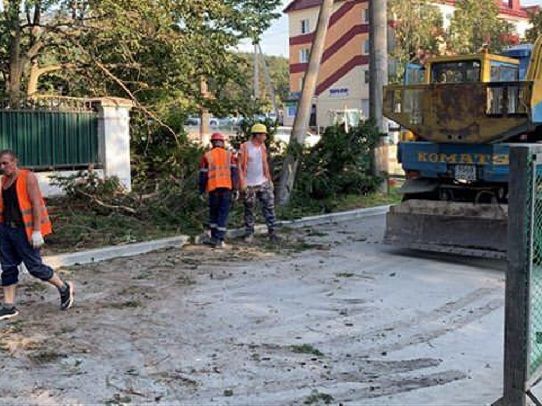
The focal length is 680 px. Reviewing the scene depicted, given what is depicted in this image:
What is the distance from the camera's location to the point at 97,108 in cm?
1457

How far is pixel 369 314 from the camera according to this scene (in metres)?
6.86

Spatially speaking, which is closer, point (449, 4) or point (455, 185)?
point (455, 185)

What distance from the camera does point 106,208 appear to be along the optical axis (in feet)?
37.0

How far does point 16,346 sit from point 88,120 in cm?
947

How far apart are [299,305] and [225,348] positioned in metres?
1.56

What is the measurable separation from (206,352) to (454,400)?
2059 millimetres

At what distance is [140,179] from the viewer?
50.5ft

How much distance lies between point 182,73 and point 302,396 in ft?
38.2

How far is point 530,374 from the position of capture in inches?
155

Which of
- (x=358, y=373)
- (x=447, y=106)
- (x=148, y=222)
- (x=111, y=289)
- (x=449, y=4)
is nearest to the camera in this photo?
(x=358, y=373)

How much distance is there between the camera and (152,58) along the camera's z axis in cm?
1500

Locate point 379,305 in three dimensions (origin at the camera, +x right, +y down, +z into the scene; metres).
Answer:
(1.15, 1.09, 7.20)

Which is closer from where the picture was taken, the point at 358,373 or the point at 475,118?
the point at 358,373

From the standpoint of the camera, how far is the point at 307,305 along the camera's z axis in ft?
23.4

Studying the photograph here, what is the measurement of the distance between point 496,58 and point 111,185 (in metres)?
6.49

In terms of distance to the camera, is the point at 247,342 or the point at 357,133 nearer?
the point at 247,342

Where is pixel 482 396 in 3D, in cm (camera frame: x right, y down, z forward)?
(147, 135, 475)

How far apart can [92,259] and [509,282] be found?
6.62 metres

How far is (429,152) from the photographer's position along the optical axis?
31.4ft

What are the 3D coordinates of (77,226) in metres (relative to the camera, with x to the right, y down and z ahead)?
(-2.88, 0.35, 10.09)

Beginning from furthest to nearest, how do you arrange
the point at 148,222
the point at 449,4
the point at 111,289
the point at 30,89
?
1. the point at 449,4
2. the point at 30,89
3. the point at 148,222
4. the point at 111,289

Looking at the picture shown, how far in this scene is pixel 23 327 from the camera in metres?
6.26
